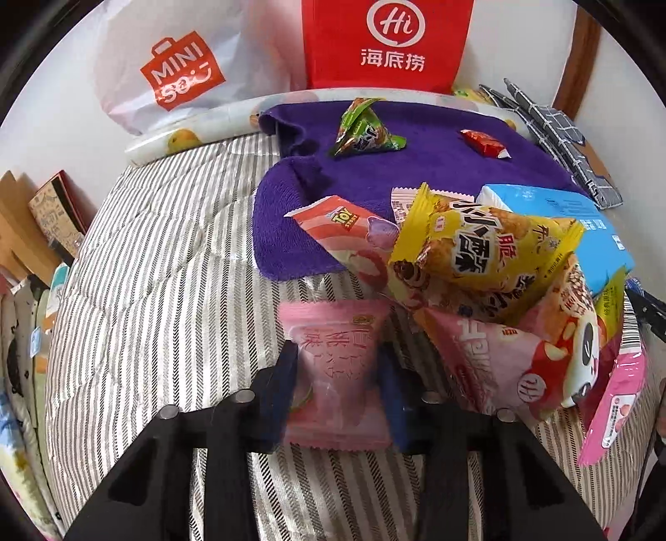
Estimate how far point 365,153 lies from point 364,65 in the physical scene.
approximately 177 millimeters
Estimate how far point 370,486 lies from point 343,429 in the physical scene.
approximately 31 millimeters
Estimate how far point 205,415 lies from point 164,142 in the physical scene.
approximately 308 millimeters
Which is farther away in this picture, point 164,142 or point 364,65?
point 364,65
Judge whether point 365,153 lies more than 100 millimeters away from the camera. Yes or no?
yes
